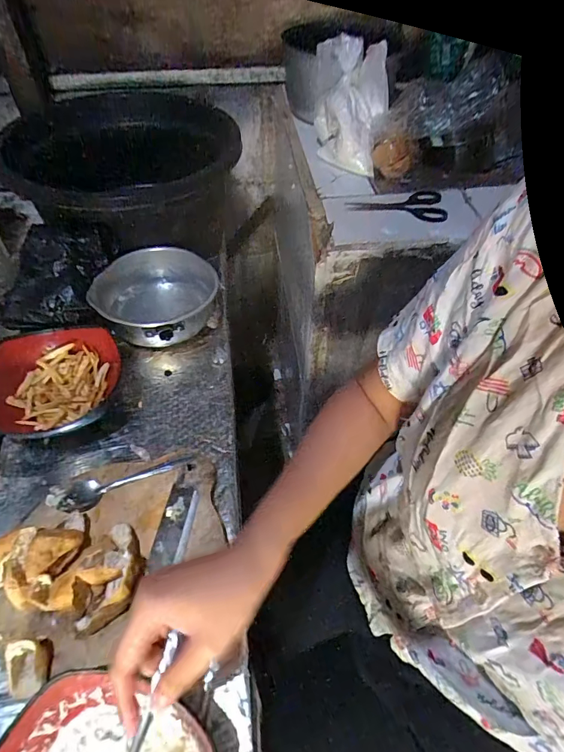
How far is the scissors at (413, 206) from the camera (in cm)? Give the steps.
Edges: (348, 209), (445, 209)
Actual span parallel to the image plane ≈ 15.0 cm
Span in pixels = 445 - 348 = 97 px
Focal length ≈ 410 px
Distance from the camera = focal length * actual span / span in pixels = 410 * 15.0 / 97 = 63.4 cm
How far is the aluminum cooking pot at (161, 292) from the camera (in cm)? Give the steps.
Edges: (86, 295), (218, 295)
Actual span parallel to the image plane ≈ 22.0 cm
Span in pixels = 218 - 86 = 132 px
Distance from the camera = focal length * actual span / span in pixels = 410 * 22.0 / 132 = 68.3 cm
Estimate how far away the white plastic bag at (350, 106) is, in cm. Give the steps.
Edges: (354, 35), (349, 172)
Actual span parallel to the image plane ≈ 23.2 cm
Span in pixels = sqrt((354 - 349)^2 + (172 - 35)^2) = 137 px
Distance from the camera = focal length * actual span / span in pixels = 410 * 23.2 / 137 = 69.4 cm
